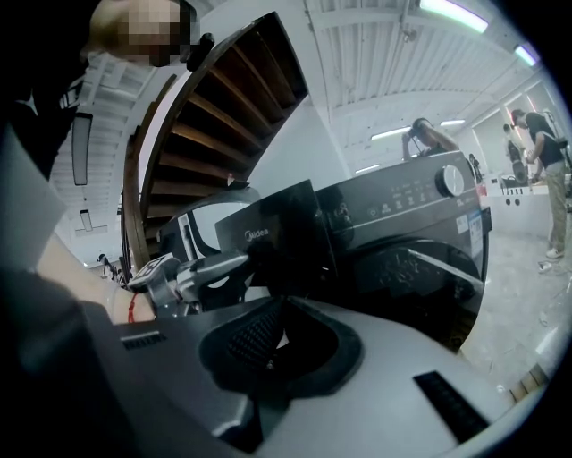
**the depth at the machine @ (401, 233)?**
About 21.3 centimetres

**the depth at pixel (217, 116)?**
About 92.1 centimetres

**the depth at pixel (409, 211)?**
About 20.3 centimetres

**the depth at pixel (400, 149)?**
About 318.8 centimetres

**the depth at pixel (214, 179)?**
About 146.5 centimetres

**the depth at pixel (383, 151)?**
About 338.5 centimetres

